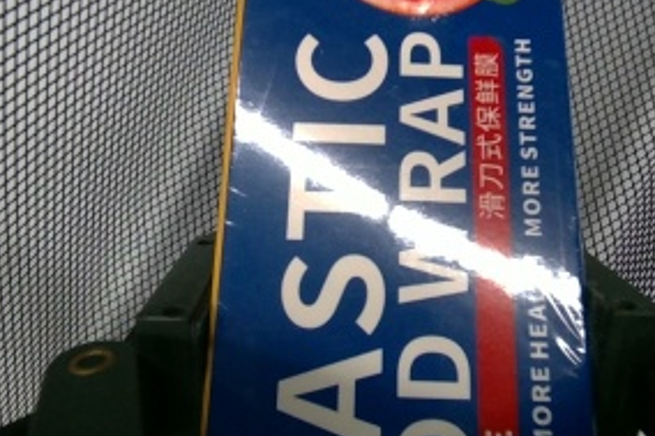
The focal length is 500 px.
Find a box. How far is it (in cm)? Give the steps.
Pixel: (400, 393)
Opposite edges: (220, 226), (577, 226)
Apparent span = 577 - 220 = 357 px
Real span ~ 5.2 cm
Depth = focal length * real span / apparent span = 500 * 5.2 / 357 = 7.3 cm
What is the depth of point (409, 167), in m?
0.074
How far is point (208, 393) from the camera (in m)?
0.069
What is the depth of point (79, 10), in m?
0.230
